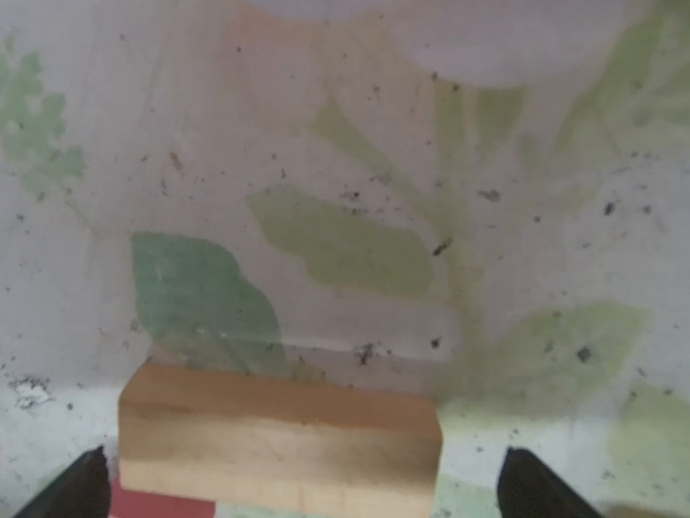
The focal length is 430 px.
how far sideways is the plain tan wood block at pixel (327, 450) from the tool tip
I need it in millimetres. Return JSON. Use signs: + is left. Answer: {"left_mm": -6}
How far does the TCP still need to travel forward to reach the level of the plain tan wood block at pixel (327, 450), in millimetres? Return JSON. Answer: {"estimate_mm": 6}
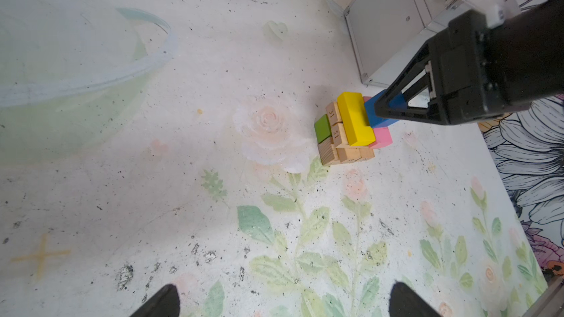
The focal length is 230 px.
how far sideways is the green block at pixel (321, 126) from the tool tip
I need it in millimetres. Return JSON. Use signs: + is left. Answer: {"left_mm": -53}
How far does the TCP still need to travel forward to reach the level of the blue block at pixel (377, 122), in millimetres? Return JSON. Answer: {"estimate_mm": 185}
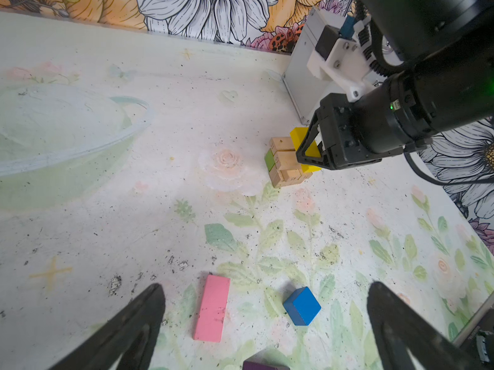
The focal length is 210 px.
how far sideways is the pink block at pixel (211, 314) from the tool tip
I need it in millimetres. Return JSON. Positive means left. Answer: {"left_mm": 61}
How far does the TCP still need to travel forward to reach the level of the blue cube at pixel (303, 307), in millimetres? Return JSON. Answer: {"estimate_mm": 101}
